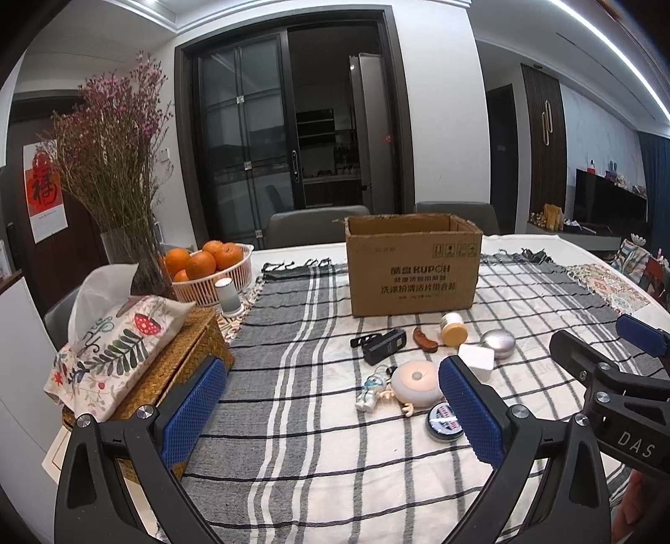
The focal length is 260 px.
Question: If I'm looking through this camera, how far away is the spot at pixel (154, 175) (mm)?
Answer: 1463 mm

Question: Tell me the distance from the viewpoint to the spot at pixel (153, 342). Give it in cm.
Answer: 23.7 cm

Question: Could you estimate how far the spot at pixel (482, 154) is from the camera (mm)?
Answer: 1375 mm

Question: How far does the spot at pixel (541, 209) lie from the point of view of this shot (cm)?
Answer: 215.6 cm

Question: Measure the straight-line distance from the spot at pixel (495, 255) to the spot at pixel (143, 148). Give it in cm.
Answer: 90.0 cm

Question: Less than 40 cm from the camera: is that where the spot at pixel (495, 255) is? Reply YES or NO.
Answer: NO

